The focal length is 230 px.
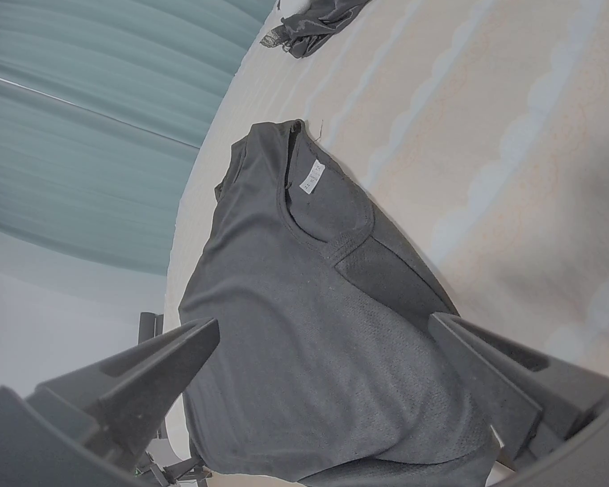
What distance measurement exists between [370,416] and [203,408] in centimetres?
36.8

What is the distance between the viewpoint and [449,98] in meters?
0.111

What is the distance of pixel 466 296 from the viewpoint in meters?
0.097

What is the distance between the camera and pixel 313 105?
0.815 ft

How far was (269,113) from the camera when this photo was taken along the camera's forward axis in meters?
0.365

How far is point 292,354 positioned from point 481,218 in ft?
0.560

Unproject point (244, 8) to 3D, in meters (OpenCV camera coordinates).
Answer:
(-0.403, -1.409, 0.958)

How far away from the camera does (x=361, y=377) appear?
133 mm

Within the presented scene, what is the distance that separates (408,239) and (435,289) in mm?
33

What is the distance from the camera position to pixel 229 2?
90.8cm

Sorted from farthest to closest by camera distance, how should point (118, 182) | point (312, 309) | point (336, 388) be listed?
point (118, 182), point (312, 309), point (336, 388)

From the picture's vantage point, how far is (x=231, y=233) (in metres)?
0.364

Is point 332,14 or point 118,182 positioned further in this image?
point 118,182

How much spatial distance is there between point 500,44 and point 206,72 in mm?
1680

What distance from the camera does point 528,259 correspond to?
0.075 meters

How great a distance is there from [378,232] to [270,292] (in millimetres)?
140

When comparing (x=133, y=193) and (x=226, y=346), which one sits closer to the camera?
(x=226, y=346)

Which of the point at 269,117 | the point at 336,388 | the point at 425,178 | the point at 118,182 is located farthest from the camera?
the point at 118,182

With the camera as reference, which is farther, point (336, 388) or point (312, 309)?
point (312, 309)

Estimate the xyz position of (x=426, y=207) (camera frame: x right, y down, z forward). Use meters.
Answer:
(0.069, -0.019, 0.121)

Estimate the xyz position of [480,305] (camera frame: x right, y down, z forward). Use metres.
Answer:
(0.080, 0.032, 0.091)

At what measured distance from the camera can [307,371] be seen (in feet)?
0.563

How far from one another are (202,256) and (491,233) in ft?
1.658
